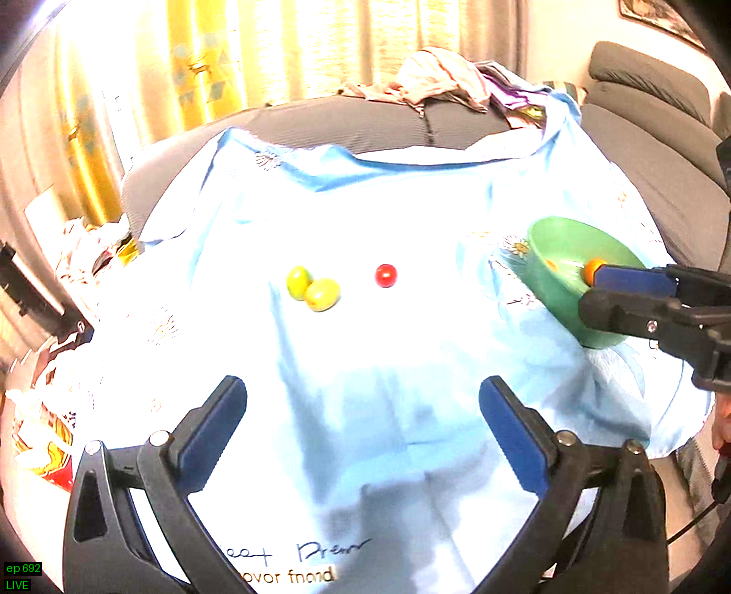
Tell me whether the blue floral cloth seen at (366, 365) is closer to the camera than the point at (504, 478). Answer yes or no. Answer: no
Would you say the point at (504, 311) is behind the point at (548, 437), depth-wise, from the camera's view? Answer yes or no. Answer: yes
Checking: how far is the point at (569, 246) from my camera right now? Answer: ~34.1 centimetres
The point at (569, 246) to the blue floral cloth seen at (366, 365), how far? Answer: ~34.9 centimetres
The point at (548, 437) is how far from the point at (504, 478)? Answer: ~13.9 centimetres
